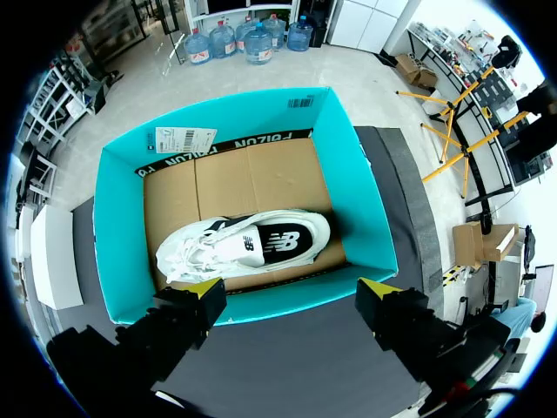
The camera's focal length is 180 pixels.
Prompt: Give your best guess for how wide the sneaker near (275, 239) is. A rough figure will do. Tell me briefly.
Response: The true width of the sneaker near (275, 239) is 0.08 m.

